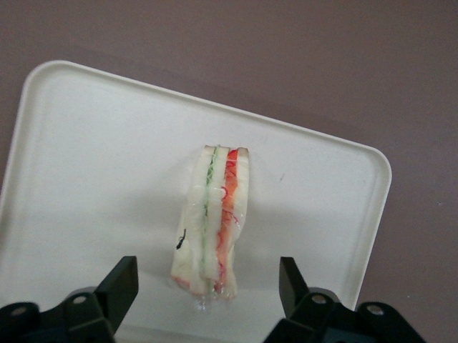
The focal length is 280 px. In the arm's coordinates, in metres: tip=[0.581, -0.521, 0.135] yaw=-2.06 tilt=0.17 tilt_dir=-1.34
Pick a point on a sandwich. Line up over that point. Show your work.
Sandwich: at (214, 221)
Going straight down, the gripper lands at: (206, 240)
Offset right in the picture ≈ 0.006 m
Offset up in the picture ≈ 0.014 m
Picture right, in the arm's axes = (cos(yaw), sin(yaw)) = (cos(-2.06), sin(-2.06)) = (-0.470, -0.883)
Picture up, in the arm's axes = (-sin(yaw), cos(yaw)) = (0.883, -0.470)
Move = offset right × picture right + offset up × picture up = 0.006 × (-0.470, -0.883) + 0.014 × (0.883, -0.470) = (0.010, -0.012) m
Goal = tip + move = (0.581, -0.521) + (0.010, -0.012) = (0.591, -0.533) m
Length of the move = √(0.010² + (-0.012)²) = 0.016 m
Lined up before the move (within 0.02 m)? 0.016 < 0.02, so yes
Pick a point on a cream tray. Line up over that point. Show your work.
Cream tray: at (93, 163)
Going straight down, the gripper lands at: (206, 240)
Offset right in the picture ≈ -0.107 m
Offset up in the picture ≈ 0.059 m
Picture right, in the arm's axes = (cos(yaw), sin(yaw)) = (cos(-2.06), sin(-2.06)) = (-0.470, -0.883)
Picture up, in the arm's axes = (-sin(yaw), cos(yaw)) = (0.883, -0.470)
Move = offset right × picture right + offset up × picture up = -0.107 × (-0.470, -0.883) + 0.059 × (0.883, -0.470) = (0.102, 0.067) m
Goal = tip + move = (0.581, -0.521) + (0.102, 0.067) = (0.683, -0.454) m
Length of the move = √(0.102² + 0.067²) = 0.122 m
Lined up before the move (within 0.02 m)? 0.122 ≥ 0.02, so no
